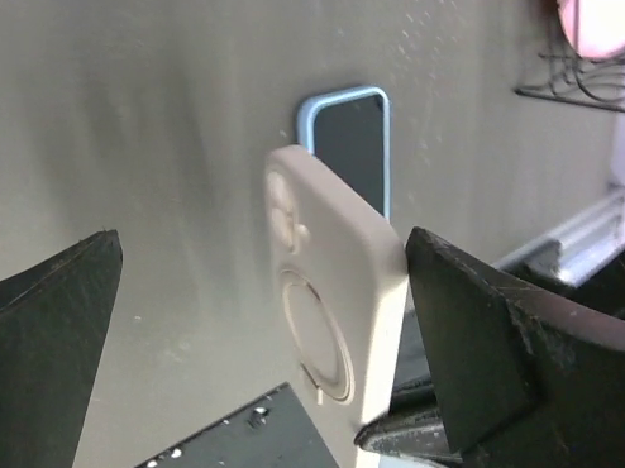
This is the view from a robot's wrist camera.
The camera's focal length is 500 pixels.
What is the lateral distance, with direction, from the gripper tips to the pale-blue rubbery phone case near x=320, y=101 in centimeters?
3.7 centimetres to the right

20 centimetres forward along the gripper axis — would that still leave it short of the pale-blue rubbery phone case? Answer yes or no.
no

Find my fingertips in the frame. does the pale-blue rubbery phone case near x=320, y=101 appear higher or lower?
higher

